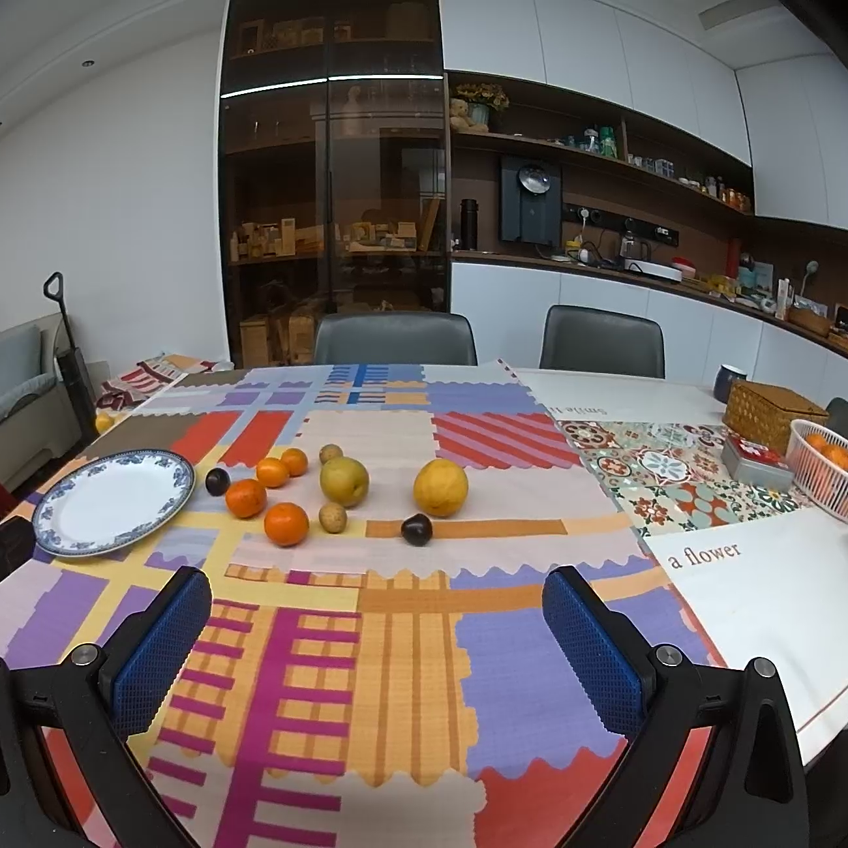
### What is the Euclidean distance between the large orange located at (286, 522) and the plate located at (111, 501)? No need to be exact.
around 241 millimeters

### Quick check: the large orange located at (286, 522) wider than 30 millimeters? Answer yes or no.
yes

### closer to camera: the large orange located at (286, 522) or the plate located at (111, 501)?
the large orange

